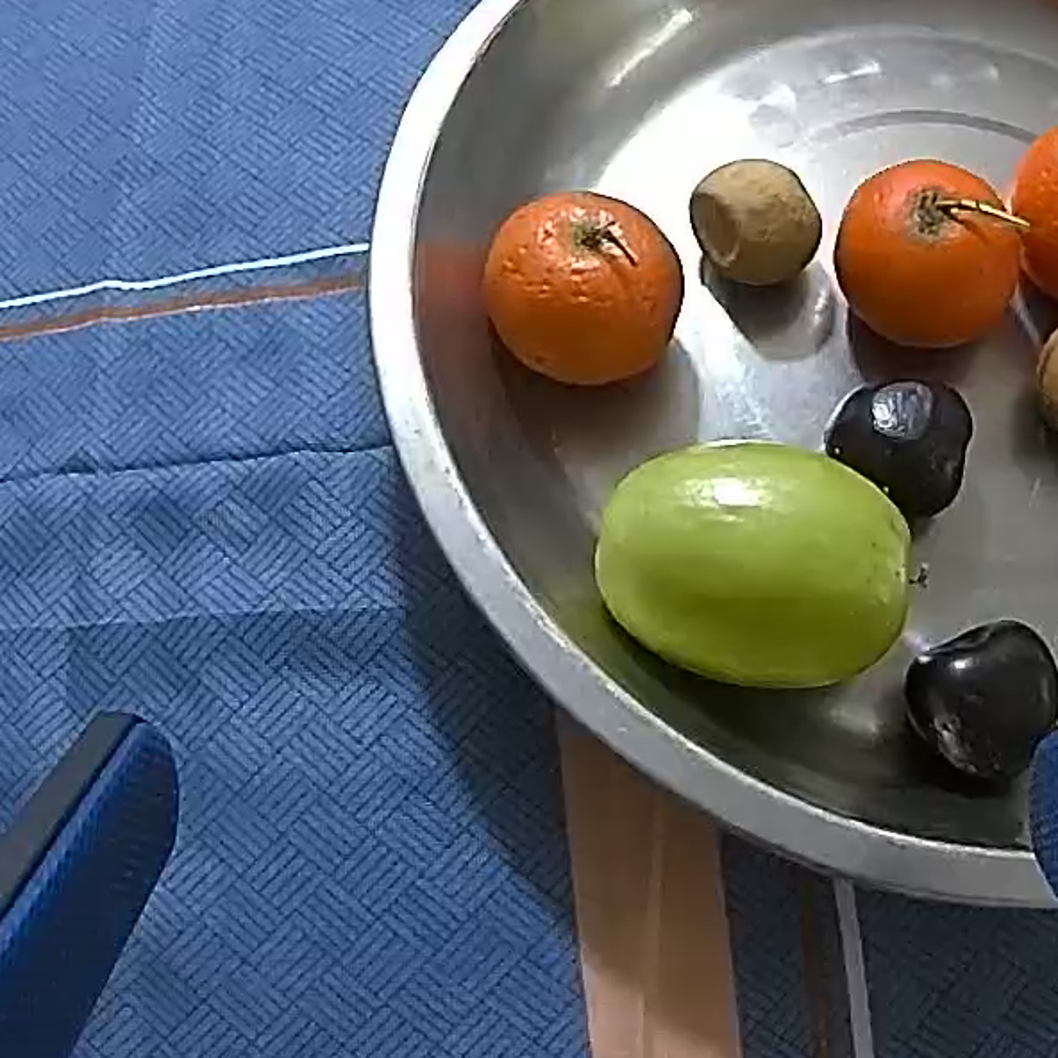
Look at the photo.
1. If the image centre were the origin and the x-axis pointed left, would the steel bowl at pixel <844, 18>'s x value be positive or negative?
negative
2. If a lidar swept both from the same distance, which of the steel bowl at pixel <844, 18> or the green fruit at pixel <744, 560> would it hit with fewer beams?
the green fruit
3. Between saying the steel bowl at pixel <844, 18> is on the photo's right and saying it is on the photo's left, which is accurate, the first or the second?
the first
